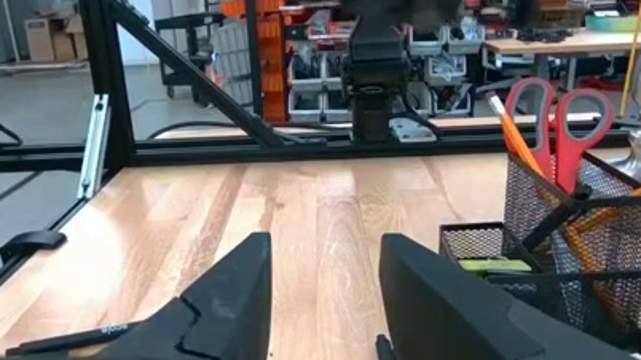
Query: Is pixel [224, 59] less than 1.8 meters from the camera? Yes or no?
Result: No
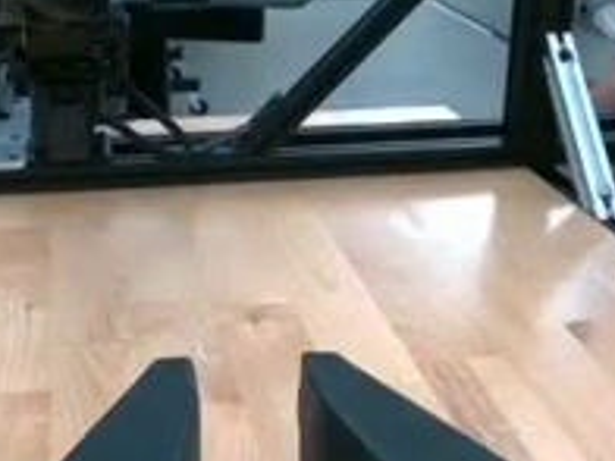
Query: Is pixel [111, 399] less than 0.84 meters from the camera? Yes or no?
Result: Yes
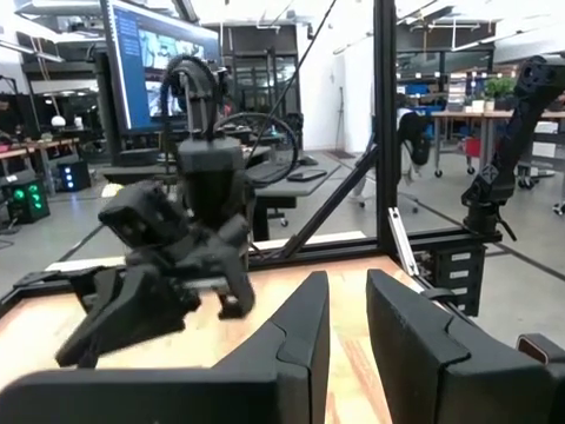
Query: Is pixel [553, 77] less than 1.1 meters from the camera? Yes or no?
Result: Yes
